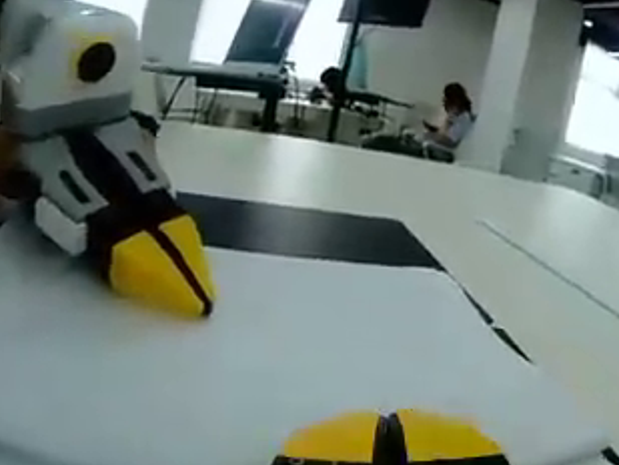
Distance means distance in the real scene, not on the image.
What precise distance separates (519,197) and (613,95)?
17.957 ft

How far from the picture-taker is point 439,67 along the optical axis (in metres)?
4.59

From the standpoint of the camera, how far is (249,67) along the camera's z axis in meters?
0.95

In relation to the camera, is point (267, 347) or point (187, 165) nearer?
point (267, 347)

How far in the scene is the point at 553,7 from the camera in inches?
138.37

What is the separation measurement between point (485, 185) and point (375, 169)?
23.3 cm

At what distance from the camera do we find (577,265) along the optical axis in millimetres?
362

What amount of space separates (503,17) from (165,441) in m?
5.07

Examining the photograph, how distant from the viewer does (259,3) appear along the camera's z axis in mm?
1072

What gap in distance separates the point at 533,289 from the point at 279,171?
1.103 feet

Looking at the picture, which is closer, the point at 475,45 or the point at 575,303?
the point at 575,303

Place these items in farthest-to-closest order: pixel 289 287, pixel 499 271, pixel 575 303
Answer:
1. pixel 499 271
2. pixel 575 303
3. pixel 289 287

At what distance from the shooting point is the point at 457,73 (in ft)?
15.21

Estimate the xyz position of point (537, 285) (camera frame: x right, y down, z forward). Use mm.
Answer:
(178, 44, 298)

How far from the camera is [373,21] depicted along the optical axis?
1.89 meters

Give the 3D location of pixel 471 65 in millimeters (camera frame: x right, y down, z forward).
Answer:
(1929, -2063, 4626)

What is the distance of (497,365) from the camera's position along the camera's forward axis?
0.18 m

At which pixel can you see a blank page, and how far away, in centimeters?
[241, 361], 16.6 centimeters
